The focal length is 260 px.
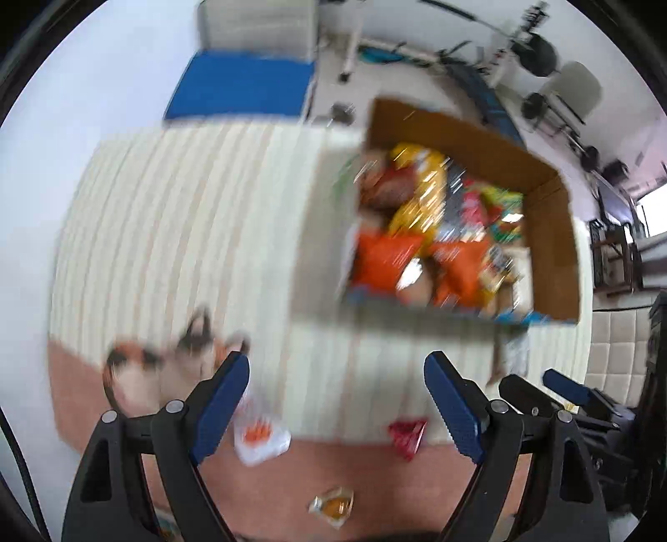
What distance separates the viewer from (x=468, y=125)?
0.264 m

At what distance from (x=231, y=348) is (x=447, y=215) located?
1.098ft

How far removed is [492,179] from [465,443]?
0.439m

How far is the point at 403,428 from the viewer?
308mm

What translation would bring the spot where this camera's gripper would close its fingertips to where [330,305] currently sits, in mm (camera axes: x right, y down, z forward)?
(-6, -6, 197)

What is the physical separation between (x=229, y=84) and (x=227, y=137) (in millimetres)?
441

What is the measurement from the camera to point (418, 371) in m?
0.323

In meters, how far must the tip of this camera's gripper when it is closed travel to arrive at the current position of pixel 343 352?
0.197

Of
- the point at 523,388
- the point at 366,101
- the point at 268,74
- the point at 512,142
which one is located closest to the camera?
the point at 523,388

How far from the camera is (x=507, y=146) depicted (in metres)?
0.274

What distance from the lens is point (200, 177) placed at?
0.339 meters

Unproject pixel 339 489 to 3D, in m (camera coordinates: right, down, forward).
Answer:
(0.007, 0.304, 0.286)

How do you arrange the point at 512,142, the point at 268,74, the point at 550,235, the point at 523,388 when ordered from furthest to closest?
the point at 268,74 > the point at 550,235 > the point at 512,142 > the point at 523,388

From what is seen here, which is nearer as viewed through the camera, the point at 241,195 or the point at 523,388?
the point at 523,388

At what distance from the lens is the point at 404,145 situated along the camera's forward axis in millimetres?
335

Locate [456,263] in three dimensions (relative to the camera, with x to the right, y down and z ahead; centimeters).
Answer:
(15.6, -2.5, 30.1)

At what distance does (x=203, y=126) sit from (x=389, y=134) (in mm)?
326

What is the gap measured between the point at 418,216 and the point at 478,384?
0.267 m

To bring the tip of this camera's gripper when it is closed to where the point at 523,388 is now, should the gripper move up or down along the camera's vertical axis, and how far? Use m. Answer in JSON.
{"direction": "down", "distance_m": 0.039}

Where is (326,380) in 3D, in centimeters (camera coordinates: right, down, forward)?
(-1.1, 12.5, 31.2)

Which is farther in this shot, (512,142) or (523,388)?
(512,142)

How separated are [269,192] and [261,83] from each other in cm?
55.6

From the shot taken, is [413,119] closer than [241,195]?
Yes

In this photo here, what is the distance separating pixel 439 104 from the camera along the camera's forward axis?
1289 mm

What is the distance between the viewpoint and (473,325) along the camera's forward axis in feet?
1.110

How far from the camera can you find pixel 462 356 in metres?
0.331

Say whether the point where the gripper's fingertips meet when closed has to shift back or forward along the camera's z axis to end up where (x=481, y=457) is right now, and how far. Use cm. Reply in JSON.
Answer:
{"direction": "back", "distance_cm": 7.7}
